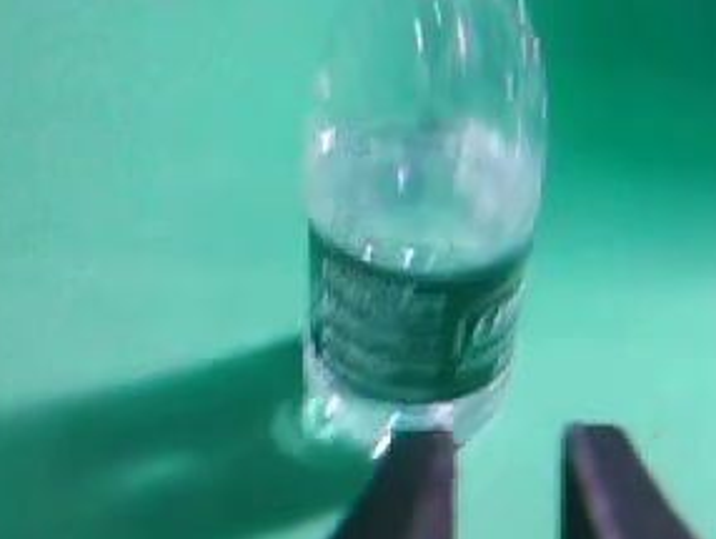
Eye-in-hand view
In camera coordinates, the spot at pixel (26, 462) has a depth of 35.9 centimetres.
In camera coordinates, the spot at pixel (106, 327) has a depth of 39.2 centimetres.
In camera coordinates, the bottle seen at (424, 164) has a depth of 28.0 centimetres.
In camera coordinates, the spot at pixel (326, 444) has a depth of 36.1 centimetres.
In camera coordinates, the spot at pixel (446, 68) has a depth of 26.6 centimetres.
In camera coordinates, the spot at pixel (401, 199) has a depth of 28.5 centimetres.
